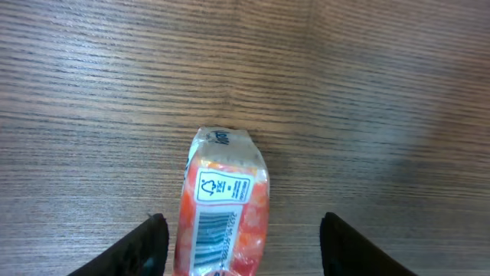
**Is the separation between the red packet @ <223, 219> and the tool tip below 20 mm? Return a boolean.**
True

